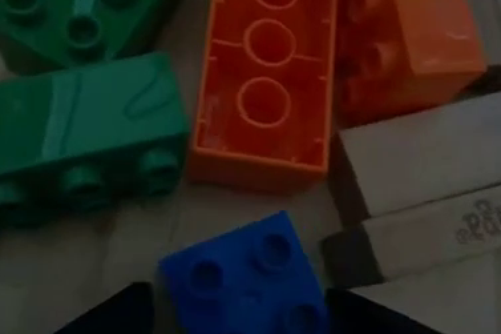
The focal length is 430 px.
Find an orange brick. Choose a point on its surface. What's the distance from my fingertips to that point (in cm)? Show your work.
Where the fingertips would meet: pixel (242, 302), depth ≈ 10.9 cm
Orange brick: pixel (259, 148), depth ≈ 9.9 cm
Forward = object depth - fingertip depth = 9.9 - 10.9 = -1.0 cm
Right of the fingertips ≈ 0.3 cm
Down from the fingertips ≈ -3.7 cm
Distance = √(forward² + right² + down²) = √((-1.0)² + 0.3² + (-3.7)²) = 3.8 cm
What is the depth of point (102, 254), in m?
0.111
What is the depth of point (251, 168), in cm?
9.9
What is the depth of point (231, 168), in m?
0.101
